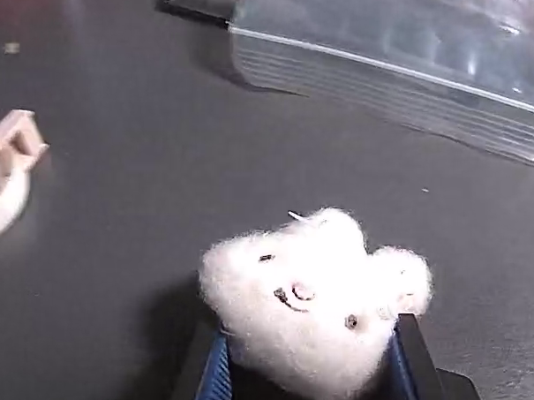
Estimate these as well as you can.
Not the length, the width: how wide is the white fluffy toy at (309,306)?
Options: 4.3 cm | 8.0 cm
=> 4.3 cm
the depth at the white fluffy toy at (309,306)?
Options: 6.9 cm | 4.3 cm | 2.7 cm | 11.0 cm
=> 11.0 cm
